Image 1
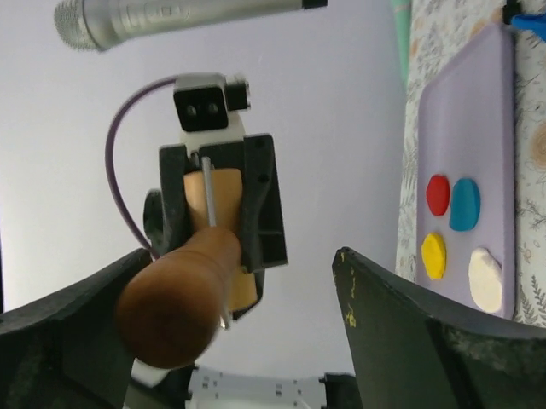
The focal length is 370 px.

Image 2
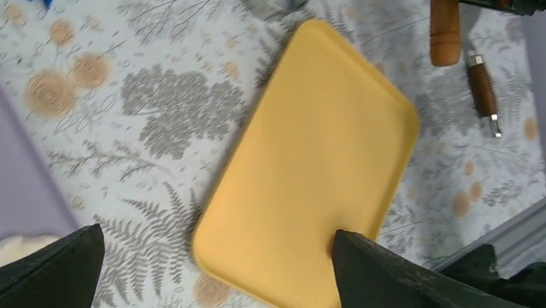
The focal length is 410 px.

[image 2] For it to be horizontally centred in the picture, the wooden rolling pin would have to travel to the left.
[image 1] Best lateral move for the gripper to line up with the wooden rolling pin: left.
